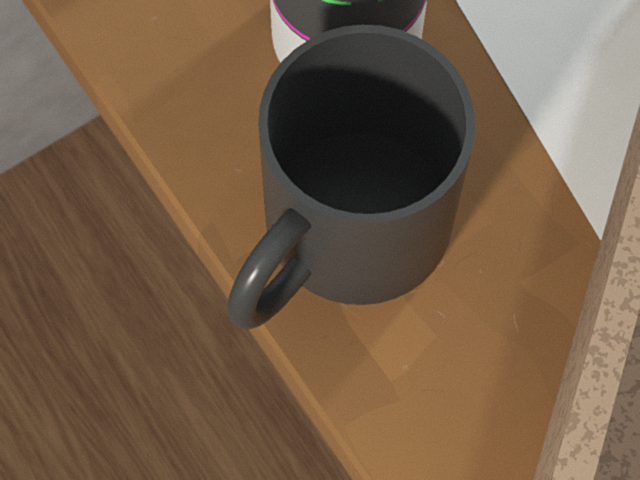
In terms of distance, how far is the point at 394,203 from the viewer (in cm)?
59.5

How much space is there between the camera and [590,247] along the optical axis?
594 millimetres

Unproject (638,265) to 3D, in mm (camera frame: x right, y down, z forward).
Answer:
(104, 8, 511)

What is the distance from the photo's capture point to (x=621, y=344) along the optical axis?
50.2 cm

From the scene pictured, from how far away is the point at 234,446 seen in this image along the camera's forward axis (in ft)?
4.86

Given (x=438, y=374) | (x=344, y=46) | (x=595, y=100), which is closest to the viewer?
(x=344, y=46)

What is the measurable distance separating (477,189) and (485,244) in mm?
23

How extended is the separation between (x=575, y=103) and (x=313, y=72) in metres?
0.12

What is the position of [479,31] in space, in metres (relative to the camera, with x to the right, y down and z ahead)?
(0.064, -0.084, 0.625)

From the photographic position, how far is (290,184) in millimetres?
508

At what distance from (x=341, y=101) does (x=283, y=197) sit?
7.2 cm

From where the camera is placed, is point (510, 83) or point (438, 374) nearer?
point (438, 374)

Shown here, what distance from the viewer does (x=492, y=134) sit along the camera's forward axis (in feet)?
2.00

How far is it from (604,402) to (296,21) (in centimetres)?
18.1

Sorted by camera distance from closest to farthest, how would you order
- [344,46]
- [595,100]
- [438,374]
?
[344,46], [438,374], [595,100]

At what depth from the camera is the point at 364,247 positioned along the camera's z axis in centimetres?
52.6

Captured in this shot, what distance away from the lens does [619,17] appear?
2.057 ft

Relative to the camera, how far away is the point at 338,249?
1.742ft

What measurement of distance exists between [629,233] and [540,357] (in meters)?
0.08

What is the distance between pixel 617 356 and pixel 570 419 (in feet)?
0.09

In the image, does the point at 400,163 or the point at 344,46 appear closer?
the point at 344,46

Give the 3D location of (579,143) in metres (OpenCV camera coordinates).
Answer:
(0.101, -0.038, 0.608)
